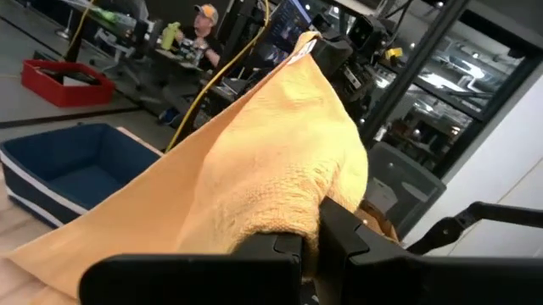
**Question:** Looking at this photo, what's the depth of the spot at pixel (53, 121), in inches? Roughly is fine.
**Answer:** about 80 in

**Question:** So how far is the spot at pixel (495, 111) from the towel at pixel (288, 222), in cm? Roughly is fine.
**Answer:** about 307 cm

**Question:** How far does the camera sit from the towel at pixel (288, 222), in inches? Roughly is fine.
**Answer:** about 3 in

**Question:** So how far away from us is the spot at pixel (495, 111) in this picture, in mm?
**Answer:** about 2410 mm

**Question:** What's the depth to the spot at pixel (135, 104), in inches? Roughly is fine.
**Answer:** about 114 in

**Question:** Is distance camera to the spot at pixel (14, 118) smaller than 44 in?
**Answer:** no

